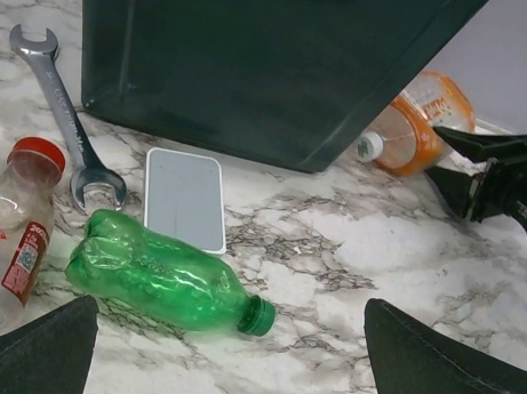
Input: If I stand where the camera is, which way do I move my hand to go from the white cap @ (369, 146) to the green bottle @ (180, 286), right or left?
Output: Left.
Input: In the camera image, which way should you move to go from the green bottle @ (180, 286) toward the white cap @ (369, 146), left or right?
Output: Right.
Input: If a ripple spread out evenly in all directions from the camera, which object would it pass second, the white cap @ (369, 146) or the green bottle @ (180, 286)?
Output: The white cap.
